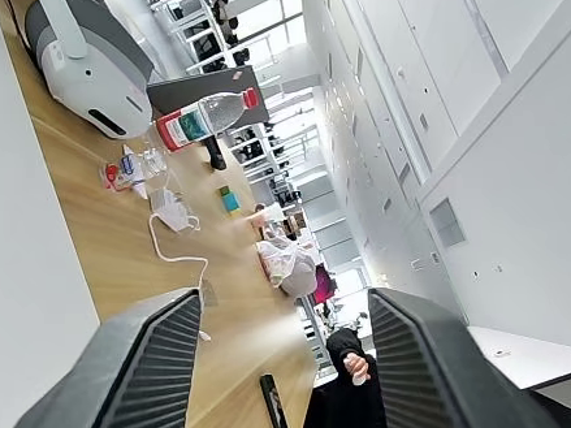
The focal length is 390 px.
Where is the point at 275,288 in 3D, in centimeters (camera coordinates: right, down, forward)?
(-3.8, 26.7, 139.5)

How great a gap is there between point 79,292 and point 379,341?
0.359 meters

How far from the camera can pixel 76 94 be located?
1.625 ft

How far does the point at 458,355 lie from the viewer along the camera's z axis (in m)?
0.063

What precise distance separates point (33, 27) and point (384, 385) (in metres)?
0.568

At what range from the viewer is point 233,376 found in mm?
661

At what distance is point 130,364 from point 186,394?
0.095 feet

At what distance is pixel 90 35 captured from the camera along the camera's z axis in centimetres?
49.0

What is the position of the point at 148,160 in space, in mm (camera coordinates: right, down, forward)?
(-181, -69, 544)

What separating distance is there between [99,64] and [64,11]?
0.191 feet

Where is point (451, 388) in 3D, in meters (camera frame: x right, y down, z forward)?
(0.026, 0.027, 0.057)

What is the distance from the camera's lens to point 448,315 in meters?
0.074

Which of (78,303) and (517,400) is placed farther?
(78,303)

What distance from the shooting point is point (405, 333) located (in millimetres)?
72

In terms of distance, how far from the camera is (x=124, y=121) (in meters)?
0.558

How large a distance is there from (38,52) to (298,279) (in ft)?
3.853

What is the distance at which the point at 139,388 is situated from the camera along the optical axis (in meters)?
0.064

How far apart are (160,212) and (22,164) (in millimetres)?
284

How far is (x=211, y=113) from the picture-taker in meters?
0.778
